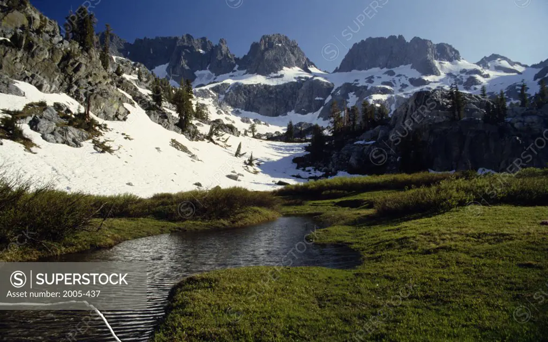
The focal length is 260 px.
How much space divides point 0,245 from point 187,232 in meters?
13.2

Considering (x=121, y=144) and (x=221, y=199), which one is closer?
(x=221, y=199)

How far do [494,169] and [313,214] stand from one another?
2522 inches

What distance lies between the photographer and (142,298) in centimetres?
1060

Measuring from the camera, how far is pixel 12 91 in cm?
4566

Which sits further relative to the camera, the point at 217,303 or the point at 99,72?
the point at 99,72

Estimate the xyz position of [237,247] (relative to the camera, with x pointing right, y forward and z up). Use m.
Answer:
(-2.69, 19.44, -5.63)

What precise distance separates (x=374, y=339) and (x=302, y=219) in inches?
1052

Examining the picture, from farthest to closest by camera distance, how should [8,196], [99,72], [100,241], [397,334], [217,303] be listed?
[99,72], [100,241], [8,196], [217,303], [397,334]

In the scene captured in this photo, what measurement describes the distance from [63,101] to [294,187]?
166 feet

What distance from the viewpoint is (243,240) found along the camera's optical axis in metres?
21.6

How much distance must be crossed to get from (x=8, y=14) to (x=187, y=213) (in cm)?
7342

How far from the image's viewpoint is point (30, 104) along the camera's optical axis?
45875 mm

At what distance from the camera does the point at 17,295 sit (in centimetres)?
1008

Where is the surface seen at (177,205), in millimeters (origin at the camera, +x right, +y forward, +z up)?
(-10912, 29828, -3849)

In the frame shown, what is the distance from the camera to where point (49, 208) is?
51.2 ft

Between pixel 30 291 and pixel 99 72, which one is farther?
pixel 99 72

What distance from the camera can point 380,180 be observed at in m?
50.0

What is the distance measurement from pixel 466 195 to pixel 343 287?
18.3 m

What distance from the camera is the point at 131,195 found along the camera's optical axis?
1217 inches

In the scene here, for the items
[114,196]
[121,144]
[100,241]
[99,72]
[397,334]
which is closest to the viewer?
[397,334]

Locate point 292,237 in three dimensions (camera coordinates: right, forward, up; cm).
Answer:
(157, 2278, -572)

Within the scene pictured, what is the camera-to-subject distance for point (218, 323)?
25.9ft
